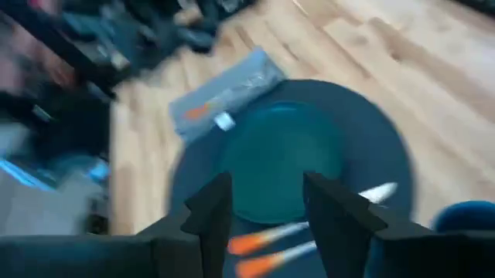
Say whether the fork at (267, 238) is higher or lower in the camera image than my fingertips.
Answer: lower
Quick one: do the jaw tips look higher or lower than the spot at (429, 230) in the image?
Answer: higher
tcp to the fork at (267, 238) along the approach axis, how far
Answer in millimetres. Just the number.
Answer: 180
